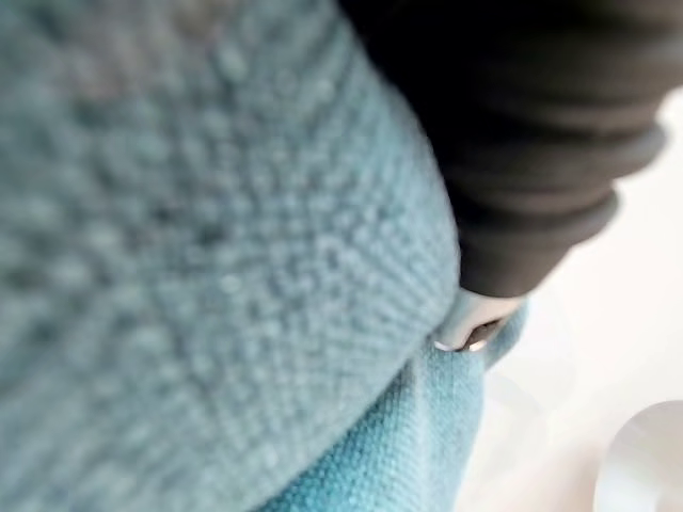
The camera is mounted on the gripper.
**Along the viewing direction, how far away is the dark cover at column 523, row 139 in centimeters? Reply in plain English.**
Looking through the camera, the dark cover at column 523, row 139 is about 5.4 cm away.

**the depth at point column 407, row 461 in centimeters? Reply in plain English.**
From the lens, point column 407, row 461 is about 7.5 cm away.

**Point column 228, row 469 is how far from the camera in centimeters? Reply in plain English.**
In camera coordinates, point column 228, row 469 has a depth of 5.5 cm.

**So how far is the dark cover at column 523, row 139 from point column 323, row 432 in centimeters? Reply in plain English.**
Between the dark cover at column 523, row 139 and point column 323, row 432, the distance is 6.5 cm.

**What is the direct line distance between point column 407, row 461 and point column 327, row 54 in centimeters? Reply in plain English.**
As the crow flies, point column 407, row 461 to point column 327, row 54 is 8.2 cm.

**Work out which of point column 503, row 298 and point column 280, row 47 is closer to the camera. Reply in plain English.**
Of point column 503, row 298 and point column 280, row 47, the one in front from the camera's view is point column 280, row 47.

